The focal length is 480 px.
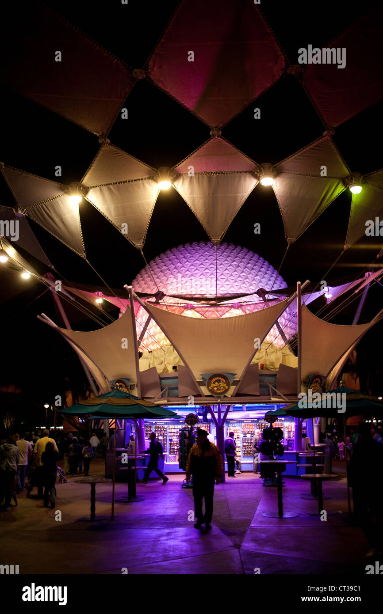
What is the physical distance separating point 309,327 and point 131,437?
1148 centimetres

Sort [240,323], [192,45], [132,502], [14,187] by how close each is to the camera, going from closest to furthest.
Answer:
[192,45]
[132,502]
[14,187]
[240,323]

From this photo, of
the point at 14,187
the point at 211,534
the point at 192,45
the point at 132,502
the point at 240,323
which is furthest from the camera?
the point at 240,323

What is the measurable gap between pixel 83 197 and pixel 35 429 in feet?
140

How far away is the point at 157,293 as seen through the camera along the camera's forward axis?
2609cm

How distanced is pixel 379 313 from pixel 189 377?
10321 millimetres

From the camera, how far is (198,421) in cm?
2227

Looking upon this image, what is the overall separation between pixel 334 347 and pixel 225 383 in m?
6.29

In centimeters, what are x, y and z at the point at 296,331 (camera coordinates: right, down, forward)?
(683, 162, 3120)

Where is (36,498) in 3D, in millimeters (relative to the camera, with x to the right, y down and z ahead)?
(-5618, 6913, 17344)

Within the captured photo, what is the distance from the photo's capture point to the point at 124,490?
19.8 metres

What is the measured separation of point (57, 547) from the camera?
924 cm

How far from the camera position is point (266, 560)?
7.93 meters

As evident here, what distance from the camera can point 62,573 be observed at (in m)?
7.31

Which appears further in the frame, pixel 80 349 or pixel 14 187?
pixel 80 349

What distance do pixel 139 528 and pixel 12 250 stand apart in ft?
45.4

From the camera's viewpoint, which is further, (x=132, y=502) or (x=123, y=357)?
(x=123, y=357)

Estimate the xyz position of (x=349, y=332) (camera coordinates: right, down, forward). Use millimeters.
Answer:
(8332, 1367, 25359)

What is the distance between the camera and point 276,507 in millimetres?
14086

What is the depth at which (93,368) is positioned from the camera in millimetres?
27641

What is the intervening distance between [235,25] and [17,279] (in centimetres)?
1783

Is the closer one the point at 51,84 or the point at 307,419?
the point at 51,84

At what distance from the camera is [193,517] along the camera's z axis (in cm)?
1245
